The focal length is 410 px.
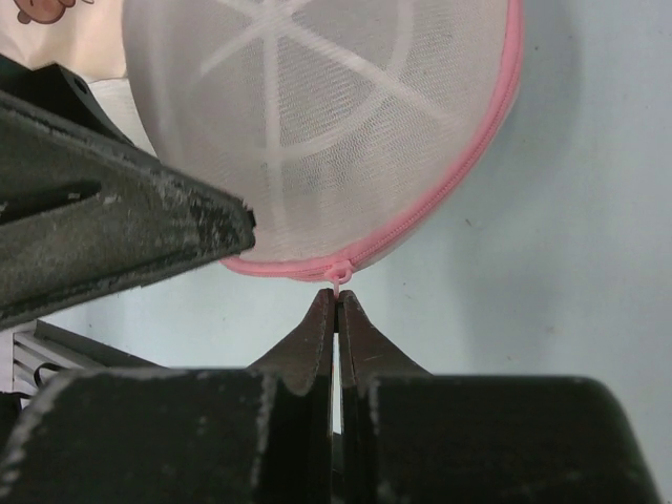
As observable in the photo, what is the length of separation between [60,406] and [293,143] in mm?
114

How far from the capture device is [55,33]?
0.382 metres

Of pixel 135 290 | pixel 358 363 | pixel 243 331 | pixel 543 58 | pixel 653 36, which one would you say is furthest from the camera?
pixel 135 290

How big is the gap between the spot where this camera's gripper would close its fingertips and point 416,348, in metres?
0.098

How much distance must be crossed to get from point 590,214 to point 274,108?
0.467ft

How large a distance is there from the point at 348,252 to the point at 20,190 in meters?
0.088

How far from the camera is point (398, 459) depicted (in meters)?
0.030

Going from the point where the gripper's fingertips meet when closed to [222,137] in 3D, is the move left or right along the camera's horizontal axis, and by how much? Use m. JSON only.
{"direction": "left", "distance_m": 0.040}

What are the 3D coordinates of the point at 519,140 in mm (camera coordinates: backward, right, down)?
(-198, 86, -56)

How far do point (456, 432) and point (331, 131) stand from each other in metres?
0.114

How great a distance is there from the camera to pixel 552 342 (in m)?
0.188

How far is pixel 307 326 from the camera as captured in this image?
0.107m

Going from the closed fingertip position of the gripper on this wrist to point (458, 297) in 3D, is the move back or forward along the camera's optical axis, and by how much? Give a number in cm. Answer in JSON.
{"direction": "forward", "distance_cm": 6.6}

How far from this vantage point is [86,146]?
3.51 inches

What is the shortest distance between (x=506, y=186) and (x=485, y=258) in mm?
37

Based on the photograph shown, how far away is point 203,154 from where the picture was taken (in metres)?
0.147

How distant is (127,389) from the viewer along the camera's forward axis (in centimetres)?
3.4

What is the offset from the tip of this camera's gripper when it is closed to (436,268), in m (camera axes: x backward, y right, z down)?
(-0.074, 0.053, -0.010)

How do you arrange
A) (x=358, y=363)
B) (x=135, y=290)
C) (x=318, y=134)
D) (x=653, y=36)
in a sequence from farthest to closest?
(x=135, y=290) > (x=653, y=36) > (x=318, y=134) > (x=358, y=363)

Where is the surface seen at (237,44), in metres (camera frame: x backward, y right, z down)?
(-0.138, -0.035, -0.071)

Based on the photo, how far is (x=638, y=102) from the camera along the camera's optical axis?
0.554 ft

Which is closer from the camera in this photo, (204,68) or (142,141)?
(204,68)

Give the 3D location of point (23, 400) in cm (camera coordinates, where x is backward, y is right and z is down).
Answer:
(-40.6, -31.7, 14.5)

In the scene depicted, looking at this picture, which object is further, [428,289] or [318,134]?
[428,289]

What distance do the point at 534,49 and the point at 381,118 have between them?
116 mm

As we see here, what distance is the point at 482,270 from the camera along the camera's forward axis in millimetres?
208
